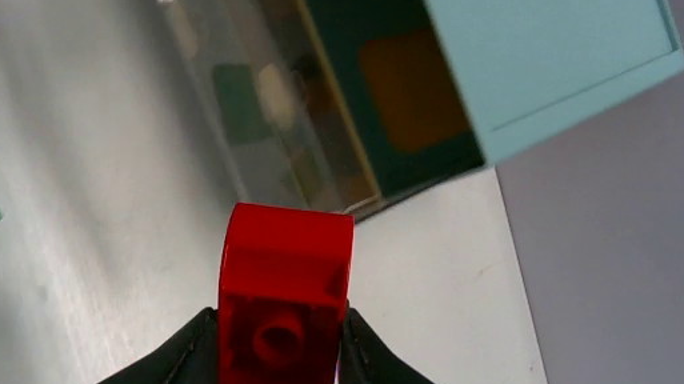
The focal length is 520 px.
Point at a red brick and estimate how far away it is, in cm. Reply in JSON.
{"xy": [284, 283], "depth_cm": 12.7}
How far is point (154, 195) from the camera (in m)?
0.394
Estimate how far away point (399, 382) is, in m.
0.092
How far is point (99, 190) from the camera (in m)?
0.374
